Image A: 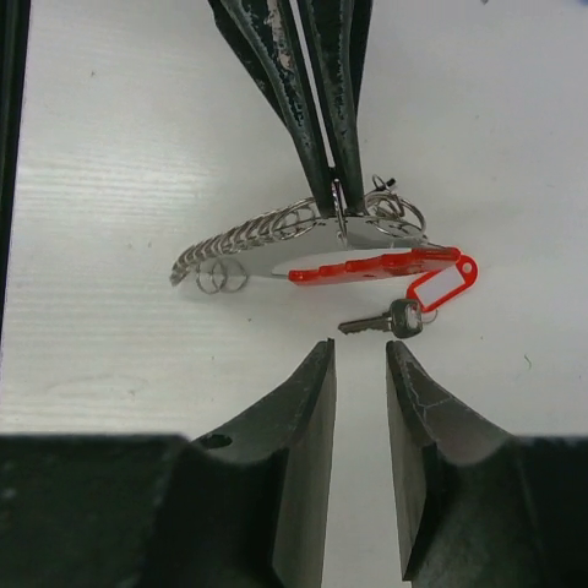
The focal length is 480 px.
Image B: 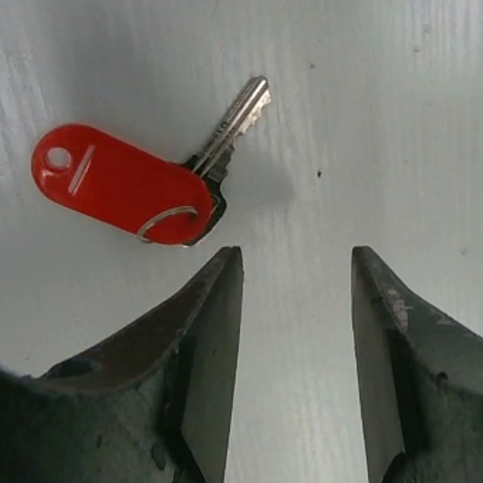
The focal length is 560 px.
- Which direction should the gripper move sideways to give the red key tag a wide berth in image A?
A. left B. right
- A
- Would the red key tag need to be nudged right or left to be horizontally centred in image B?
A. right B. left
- A
